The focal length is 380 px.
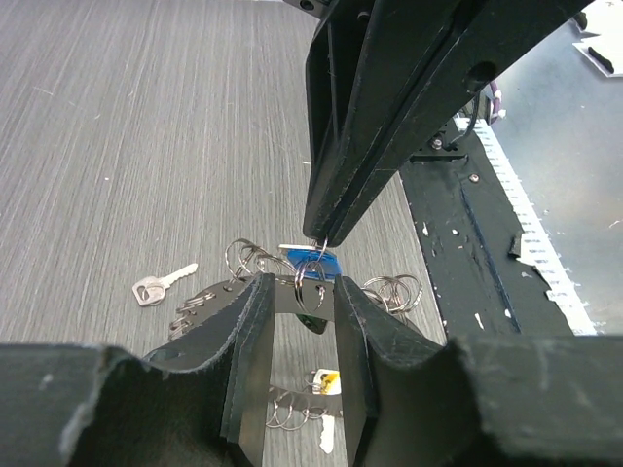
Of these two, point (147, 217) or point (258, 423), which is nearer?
point (258, 423)

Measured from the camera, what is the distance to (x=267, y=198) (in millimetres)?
362

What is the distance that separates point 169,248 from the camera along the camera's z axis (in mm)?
323

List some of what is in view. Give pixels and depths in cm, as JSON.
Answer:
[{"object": "blue key", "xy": [324, 261], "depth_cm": 16.7}, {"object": "silver key", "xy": [161, 287], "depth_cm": 30.1}]

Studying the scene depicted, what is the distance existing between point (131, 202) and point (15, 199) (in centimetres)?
10.2

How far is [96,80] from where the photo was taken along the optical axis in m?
0.443

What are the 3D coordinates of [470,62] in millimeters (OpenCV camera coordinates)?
(43, -47, 104)

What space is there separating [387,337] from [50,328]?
28.8cm

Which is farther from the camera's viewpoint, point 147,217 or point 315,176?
point 147,217

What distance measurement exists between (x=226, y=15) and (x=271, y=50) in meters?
0.111

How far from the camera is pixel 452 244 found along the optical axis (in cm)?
34.8

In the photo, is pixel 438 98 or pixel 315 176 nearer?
pixel 438 98

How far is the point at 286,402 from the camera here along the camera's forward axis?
0.855ft

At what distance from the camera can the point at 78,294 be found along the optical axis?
0.294m

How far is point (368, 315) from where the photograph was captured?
9.8 centimetres

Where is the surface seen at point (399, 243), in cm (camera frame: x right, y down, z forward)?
(7.8, 0.7, 34.4)

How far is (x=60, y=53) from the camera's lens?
46.7 centimetres

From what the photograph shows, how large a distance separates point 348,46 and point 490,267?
10.51 inches
